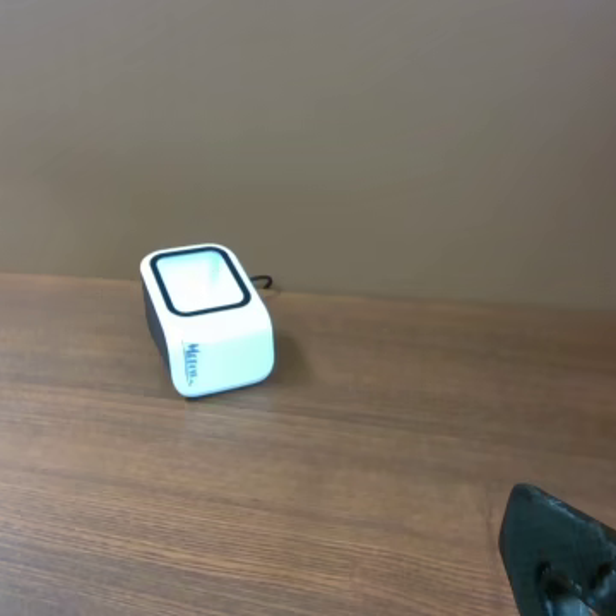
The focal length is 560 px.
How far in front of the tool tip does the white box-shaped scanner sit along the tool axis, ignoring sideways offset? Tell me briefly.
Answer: Around 33.1 cm forward.
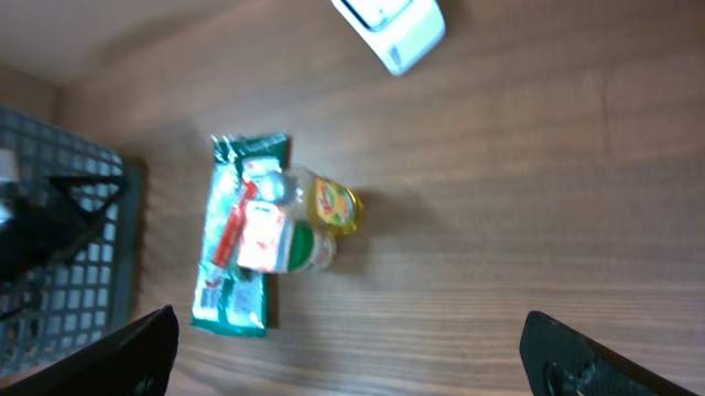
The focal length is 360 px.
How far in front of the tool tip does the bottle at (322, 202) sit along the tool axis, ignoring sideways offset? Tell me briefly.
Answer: Around 26.4 cm forward.
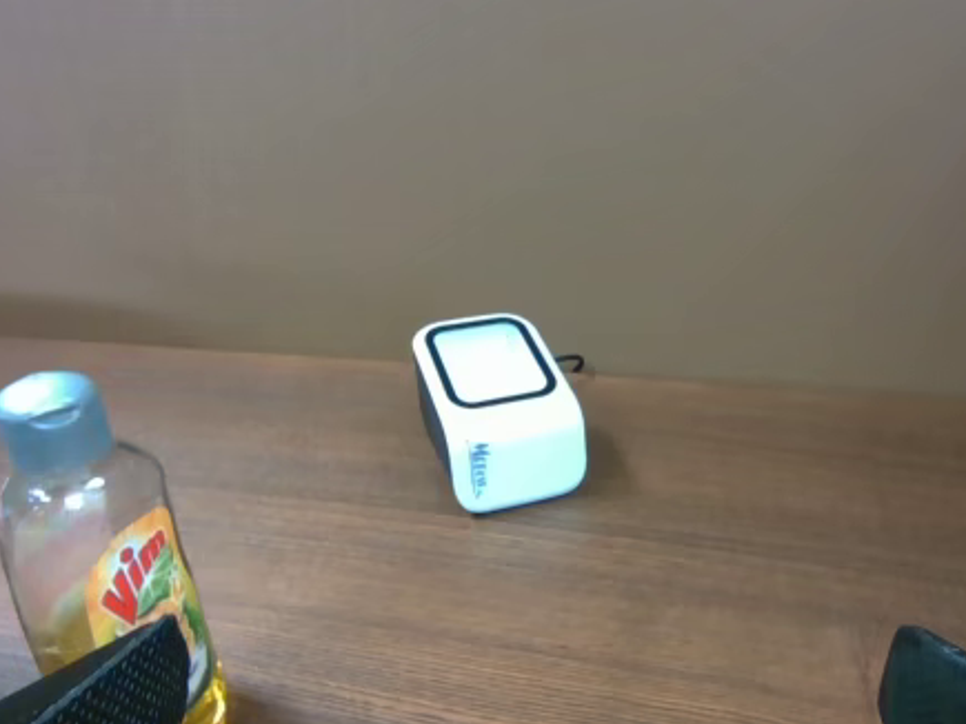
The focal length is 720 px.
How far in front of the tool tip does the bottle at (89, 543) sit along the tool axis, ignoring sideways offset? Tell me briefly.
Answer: Around 12.9 cm forward.
